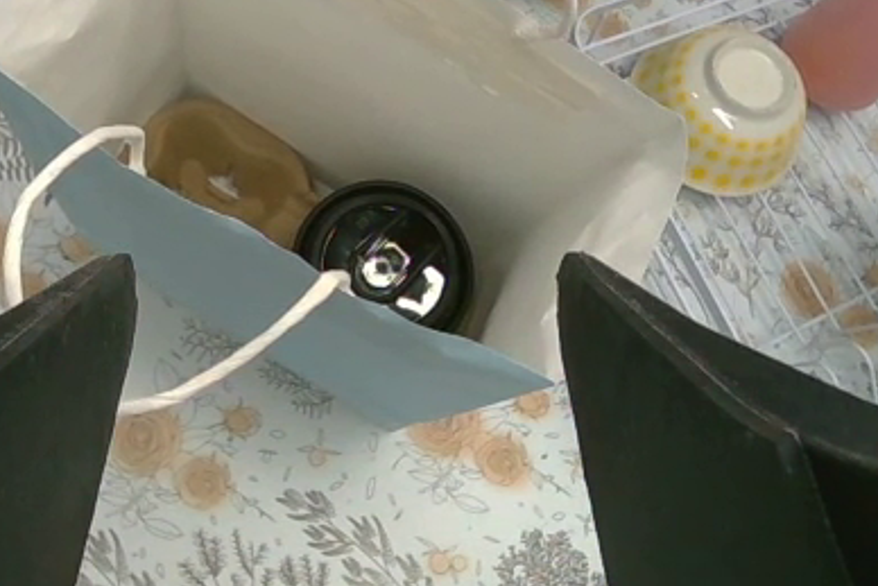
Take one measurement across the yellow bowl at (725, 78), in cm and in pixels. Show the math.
True span ≈ 10.9 cm
Edges: (692, 34), (771, 184)
Apparent span = √((771 - 692)² + (184 - 34)²) = 170 px
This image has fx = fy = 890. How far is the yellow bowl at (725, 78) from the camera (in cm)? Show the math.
Depth = focal length · true span / apparent span = 890 · 10.9 / 170 = 57.1 cm
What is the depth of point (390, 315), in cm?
27.1
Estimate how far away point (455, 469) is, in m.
0.51
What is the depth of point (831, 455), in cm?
6.7
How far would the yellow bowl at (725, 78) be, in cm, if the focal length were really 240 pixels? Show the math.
Depth = focal length · true span / apparent span = 240 · 10.9 / 170 = 15.4 cm
